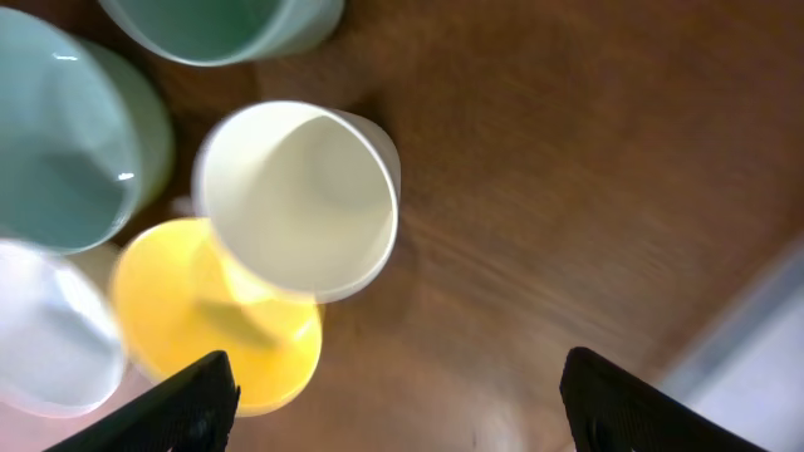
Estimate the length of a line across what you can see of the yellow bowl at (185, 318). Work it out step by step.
True size ≈ 12.3 cm
Edge pixels: (122, 256), (301, 389)
Size in pixels = √((301 − 122)² + (389 − 256)²) = 223 px
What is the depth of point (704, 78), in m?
0.194
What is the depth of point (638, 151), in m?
0.209
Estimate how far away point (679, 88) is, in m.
0.197
